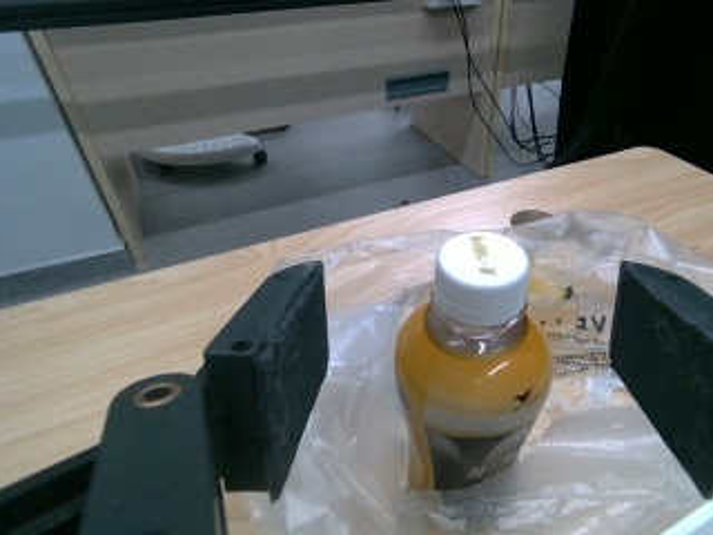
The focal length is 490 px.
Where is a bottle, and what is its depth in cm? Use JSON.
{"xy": [473, 348], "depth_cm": 15.9}
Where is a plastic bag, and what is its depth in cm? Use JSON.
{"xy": [598, 480], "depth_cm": 16.9}
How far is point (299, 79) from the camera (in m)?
1.328
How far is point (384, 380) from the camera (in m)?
0.229
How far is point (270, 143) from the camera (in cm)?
203.0
